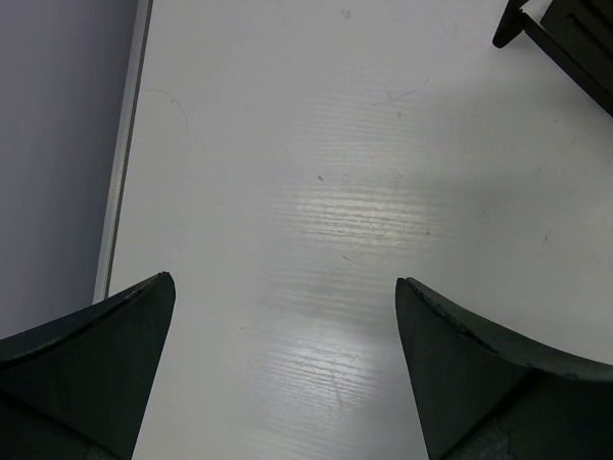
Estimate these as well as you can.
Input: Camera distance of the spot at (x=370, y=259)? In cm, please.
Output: Close to 25.6 cm.
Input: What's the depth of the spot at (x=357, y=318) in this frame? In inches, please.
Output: Looks like 10.0 in.
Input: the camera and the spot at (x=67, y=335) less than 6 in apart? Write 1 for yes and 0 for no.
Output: 1
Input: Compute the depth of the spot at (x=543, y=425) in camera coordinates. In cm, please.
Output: The spot at (x=543, y=425) sits about 6.0 cm away.
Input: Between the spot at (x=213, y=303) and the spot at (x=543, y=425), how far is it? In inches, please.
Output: Close to 9.5 in.
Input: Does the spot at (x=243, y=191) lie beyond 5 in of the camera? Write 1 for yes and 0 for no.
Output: 1
